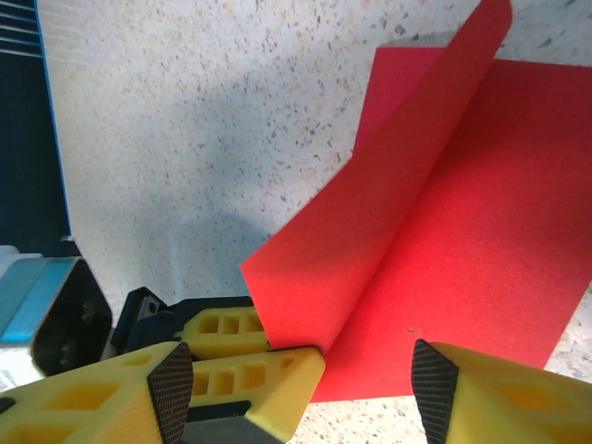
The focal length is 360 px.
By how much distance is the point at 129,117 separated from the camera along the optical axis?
0.344 meters

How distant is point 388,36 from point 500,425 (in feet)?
0.444

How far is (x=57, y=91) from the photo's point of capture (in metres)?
0.537

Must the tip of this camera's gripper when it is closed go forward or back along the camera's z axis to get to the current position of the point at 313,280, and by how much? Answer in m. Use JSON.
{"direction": "forward", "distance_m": 0.031}

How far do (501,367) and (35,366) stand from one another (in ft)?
0.429

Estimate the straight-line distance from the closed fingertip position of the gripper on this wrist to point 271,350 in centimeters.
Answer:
6.9

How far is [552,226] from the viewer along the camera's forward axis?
110 millimetres

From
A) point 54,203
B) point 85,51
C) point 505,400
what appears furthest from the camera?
point 54,203

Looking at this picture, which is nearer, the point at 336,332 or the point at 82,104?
the point at 336,332

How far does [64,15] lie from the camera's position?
456 mm

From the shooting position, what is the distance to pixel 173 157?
288 millimetres

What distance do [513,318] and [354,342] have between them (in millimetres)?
69

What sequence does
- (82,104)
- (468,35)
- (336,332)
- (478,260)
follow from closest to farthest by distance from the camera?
(468,35), (478,260), (336,332), (82,104)

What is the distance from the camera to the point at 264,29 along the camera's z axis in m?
0.192

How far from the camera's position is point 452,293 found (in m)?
0.135

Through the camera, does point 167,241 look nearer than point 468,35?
No

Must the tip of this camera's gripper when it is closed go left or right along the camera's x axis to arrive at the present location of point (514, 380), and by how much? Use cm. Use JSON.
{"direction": "right", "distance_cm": 4.1}

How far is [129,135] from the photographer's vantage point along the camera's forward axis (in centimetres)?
35.1

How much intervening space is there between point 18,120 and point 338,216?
0.676m

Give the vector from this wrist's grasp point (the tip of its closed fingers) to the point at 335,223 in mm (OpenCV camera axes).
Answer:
(10, -35, 18)

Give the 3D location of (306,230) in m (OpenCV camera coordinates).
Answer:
(0.003, 0.002, 0.110)

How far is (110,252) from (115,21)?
262 mm

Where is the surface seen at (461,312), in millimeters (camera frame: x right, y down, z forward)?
(61, 32, 134)

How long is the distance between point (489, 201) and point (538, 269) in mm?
26

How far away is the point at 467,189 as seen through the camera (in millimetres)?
124

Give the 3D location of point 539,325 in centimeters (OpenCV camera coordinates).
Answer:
(7.9, 3.2, 11.6)

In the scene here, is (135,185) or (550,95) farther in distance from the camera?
(135,185)
